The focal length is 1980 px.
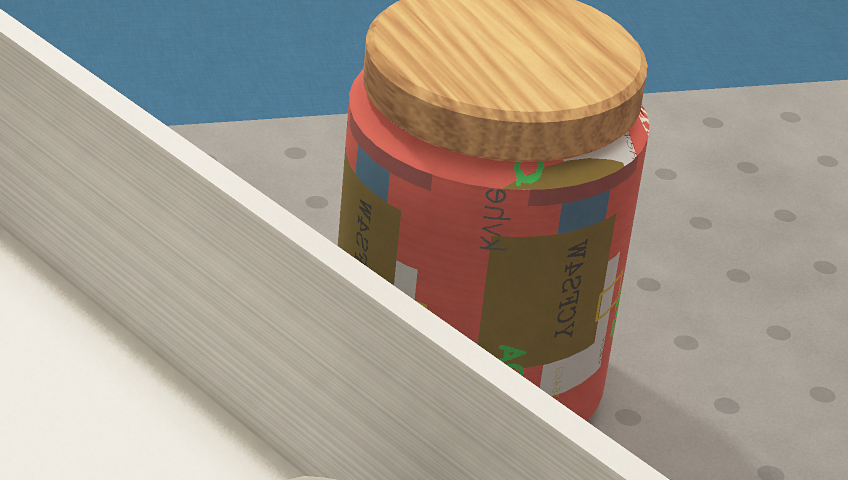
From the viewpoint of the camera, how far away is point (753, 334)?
2.047ft

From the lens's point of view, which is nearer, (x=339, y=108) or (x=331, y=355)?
(x=331, y=355)

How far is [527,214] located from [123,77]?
1.71 m

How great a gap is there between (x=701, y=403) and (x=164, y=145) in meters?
0.18

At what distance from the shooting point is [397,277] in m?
0.53

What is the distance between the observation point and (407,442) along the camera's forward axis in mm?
502

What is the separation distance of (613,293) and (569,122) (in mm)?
68

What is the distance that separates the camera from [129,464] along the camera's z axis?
0.54m

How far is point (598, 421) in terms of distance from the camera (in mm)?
580

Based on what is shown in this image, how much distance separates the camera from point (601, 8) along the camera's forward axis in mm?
2419

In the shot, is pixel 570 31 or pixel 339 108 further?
pixel 339 108

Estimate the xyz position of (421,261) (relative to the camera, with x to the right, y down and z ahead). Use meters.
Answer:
(-0.001, 0.006, 0.522)

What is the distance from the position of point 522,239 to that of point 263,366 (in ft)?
0.27

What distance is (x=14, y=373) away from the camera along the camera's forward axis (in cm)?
57.0

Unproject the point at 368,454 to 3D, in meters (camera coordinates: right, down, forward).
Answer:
(-0.015, 0.056, 0.517)

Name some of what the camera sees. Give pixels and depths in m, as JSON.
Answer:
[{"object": "jar", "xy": [501, 176], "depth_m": 0.505}]

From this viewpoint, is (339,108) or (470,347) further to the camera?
(339,108)

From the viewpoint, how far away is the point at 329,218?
0.66m
